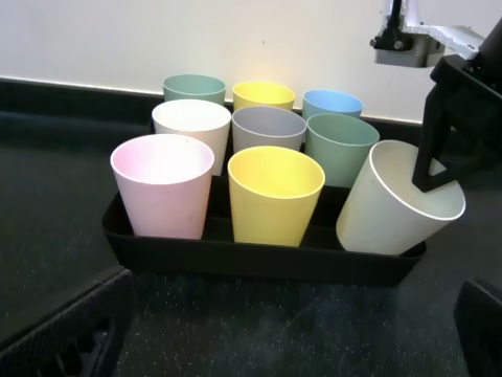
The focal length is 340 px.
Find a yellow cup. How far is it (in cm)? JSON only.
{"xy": [276, 182], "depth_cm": 31.4}
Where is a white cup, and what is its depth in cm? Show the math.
Pixel: (392, 215)
Edges: (353, 185), (442, 228)
Span in pixels = sqrt((442 - 353)^2 + (228 - 185)^2) = 99 px
Physical span ≈ 7.3 cm
Distance = focal length * physical span / span in pixels = 340 * 7.3 / 99 = 25.1 cm
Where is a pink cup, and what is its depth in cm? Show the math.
Pixel: (162, 162)
Edges: (158, 235), (164, 134)
Span in pixels = sqrt((164 - 158)^2 + (235 - 134)^2) = 101 px
Physical span ≈ 8.5 cm
Distance = focal length * physical span / span in pixels = 340 * 8.5 / 101 = 28.6 cm
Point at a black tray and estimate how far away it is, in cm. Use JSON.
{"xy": [316, 262], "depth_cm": 27.4}
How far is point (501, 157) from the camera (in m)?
0.20
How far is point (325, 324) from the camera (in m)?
0.26
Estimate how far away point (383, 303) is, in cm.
28.5
